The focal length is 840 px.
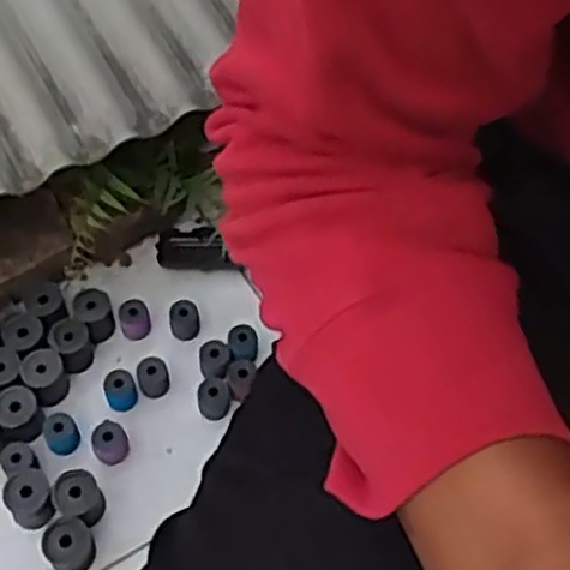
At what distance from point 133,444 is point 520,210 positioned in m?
0.595

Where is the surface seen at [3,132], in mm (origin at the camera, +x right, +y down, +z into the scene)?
(-308, -166, 896)

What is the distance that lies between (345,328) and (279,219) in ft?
0.185

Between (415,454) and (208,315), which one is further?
(208,315)

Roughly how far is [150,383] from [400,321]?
64.6 cm

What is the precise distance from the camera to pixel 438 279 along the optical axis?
1.029ft

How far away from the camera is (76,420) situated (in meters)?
0.905

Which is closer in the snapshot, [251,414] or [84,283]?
[251,414]

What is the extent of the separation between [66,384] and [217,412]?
16.7cm

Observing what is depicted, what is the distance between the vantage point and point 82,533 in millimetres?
806

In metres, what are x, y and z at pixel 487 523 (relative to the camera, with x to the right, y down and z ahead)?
(0.061, 0.071, 0.267)

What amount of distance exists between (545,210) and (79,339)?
1.982 ft

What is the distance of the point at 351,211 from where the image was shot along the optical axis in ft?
1.067

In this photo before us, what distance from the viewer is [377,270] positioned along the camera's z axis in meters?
0.314

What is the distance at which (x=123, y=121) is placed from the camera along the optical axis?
907mm

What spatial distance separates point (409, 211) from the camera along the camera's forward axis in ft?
1.087

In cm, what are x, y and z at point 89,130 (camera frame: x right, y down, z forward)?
(-21.3, -16.8, 89.7)

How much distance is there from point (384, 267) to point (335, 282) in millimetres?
19

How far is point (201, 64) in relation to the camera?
96.3 cm

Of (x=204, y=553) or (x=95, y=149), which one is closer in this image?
(x=204, y=553)

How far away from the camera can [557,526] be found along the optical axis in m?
0.255

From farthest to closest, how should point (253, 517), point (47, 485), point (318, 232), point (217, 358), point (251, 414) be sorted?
point (217, 358) → point (47, 485) → point (251, 414) → point (253, 517) → point (318, 232)

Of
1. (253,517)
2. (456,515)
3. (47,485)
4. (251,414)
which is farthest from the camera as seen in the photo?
(47,485)
